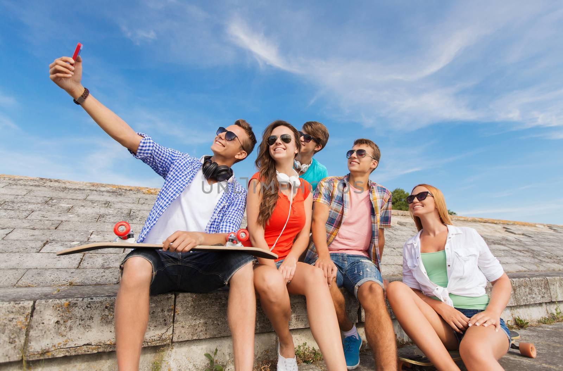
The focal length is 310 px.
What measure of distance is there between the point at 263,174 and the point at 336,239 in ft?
3.22

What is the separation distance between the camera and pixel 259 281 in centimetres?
203

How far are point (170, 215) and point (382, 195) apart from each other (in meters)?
2.01

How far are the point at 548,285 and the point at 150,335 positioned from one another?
516 cm

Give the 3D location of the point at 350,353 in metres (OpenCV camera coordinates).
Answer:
(0.54, 1.33, 2.46)

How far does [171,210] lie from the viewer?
236cm

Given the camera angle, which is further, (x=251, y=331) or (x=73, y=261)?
(x=73, y=261)

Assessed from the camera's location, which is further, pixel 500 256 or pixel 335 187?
pixel 500 256

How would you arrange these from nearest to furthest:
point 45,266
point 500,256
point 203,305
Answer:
point 203,305, point 45,266, point 500,256

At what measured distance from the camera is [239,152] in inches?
107

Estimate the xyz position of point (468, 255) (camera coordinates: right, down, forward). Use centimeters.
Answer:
(146, 55, 241)

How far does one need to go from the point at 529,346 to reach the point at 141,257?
318cm

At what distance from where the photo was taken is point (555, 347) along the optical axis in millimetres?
2971

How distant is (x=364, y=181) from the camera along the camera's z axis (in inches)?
126

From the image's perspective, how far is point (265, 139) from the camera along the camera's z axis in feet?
9.32

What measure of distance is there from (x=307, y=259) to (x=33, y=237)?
344 cm

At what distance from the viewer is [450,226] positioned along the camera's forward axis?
103 inches

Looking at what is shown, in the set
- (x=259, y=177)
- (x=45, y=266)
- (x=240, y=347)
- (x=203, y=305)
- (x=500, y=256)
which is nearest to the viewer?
(x=240, y=347)

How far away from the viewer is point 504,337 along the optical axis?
216 centimetres

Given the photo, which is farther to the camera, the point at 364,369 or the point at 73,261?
the point at 73,261

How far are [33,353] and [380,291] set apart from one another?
2257 mm

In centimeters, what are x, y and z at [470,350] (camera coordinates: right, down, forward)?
(120, 105, 197)

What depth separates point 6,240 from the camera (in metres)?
3.71
